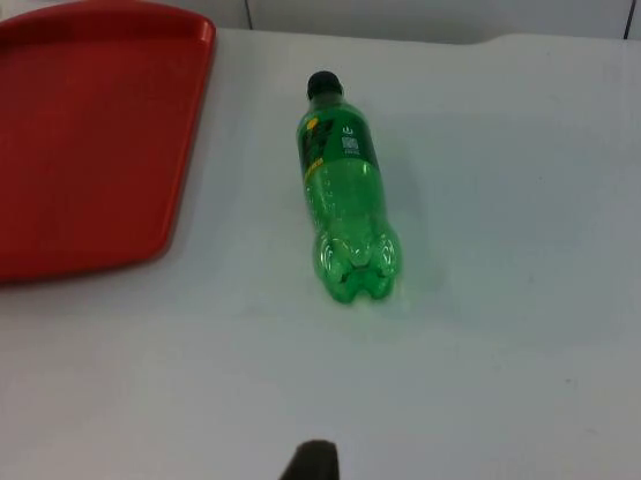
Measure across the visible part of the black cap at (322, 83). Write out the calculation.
Real size ~ 2.8 cm
Edges: (307, 86), (339, 81)
Size in the image = sqrt((339 - 307)**2 + (86 - 81)**2) = 32 px
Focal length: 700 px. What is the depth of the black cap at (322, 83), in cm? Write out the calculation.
Depth = focal length * real size / size in the image = 700 * 2.8 / 32 = 61.2 cm
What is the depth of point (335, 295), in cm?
49.7
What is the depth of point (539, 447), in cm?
42.8
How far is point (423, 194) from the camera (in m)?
0.578
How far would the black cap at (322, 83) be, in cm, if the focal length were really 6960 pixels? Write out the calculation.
Depth = focal length * real size / size in the image = 6960 * 2.8 / 32 = 609.0 cm
